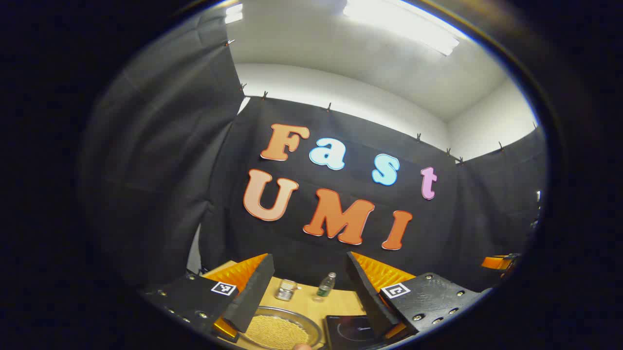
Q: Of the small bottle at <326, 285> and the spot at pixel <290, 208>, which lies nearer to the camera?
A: the small bottle at <326, 285>
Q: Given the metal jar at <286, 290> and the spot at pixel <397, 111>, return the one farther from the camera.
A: the spot at pixel <397, 111>
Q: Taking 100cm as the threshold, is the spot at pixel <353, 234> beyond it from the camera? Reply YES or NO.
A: NO
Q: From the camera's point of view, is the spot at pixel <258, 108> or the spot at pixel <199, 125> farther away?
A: the spot at pixel <258, 108>
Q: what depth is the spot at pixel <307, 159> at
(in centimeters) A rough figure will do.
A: 97cm
